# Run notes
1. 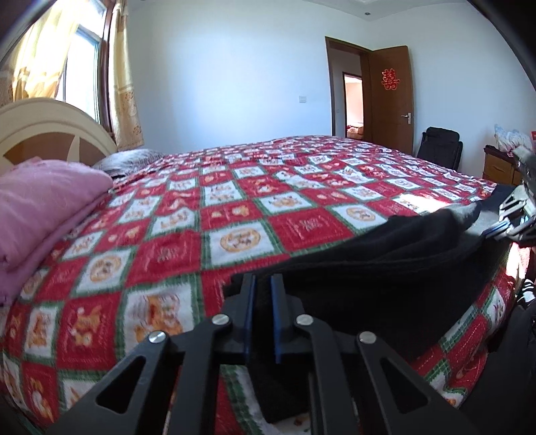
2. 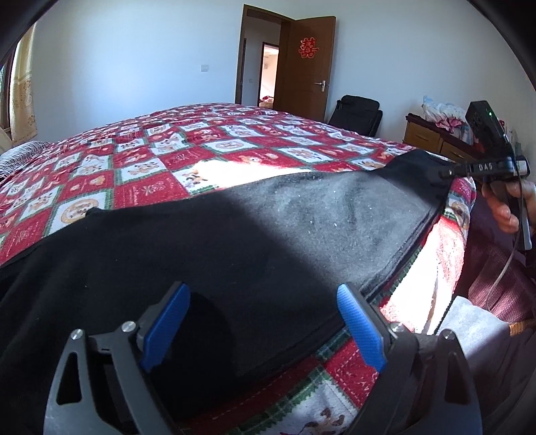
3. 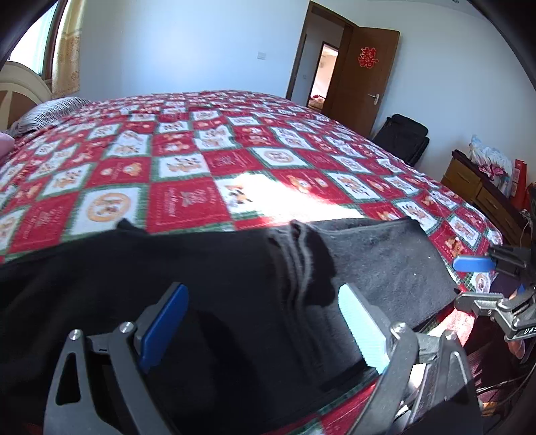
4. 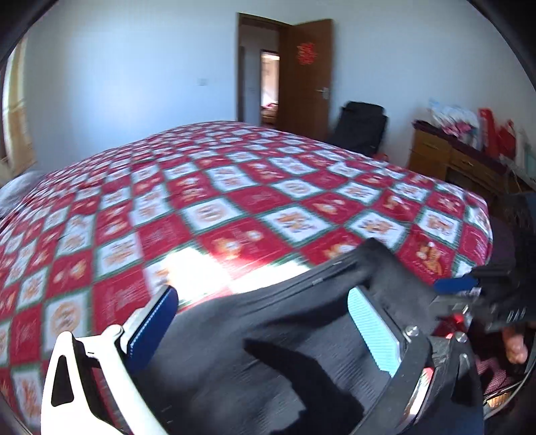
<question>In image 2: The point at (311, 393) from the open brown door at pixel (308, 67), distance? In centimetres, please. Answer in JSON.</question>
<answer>{"answer_cm": 302.4}</answer>
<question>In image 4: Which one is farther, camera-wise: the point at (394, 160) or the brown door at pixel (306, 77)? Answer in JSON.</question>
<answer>{"answer": "brown door at pixel (306, 77)"}</answer>
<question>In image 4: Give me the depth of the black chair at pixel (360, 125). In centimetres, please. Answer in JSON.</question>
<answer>{"answer_cm": 182.8}</answer>
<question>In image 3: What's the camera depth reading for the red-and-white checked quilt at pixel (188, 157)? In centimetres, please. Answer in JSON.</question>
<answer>{"answer_cm": 30.5}</answer>
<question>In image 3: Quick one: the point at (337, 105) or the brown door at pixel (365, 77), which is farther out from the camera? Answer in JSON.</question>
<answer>{"answer": "point at (337, 105)"}</answer>
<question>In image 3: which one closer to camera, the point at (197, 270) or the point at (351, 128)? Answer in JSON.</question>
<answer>{"answer": "point at (197, 270)"}</answer>
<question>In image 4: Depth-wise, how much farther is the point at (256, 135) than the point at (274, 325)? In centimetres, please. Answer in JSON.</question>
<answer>{"answer_cm": 73.9}</answer>
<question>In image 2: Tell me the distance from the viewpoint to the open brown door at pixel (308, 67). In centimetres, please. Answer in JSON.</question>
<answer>{"answer_cm": 204.6}</answer>
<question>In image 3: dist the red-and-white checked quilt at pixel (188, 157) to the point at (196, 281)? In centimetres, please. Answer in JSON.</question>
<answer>{"answer_cm": 24.2}</answer>
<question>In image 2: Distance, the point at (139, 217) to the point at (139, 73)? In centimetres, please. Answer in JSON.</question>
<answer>{"answer_cm": 238.0}</answer>
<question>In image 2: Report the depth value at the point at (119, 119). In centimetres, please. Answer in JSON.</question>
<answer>{"answer_cm": 157.3}</answer>
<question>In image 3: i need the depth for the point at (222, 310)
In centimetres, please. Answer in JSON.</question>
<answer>{"answer_cm": 12.5}</answer>
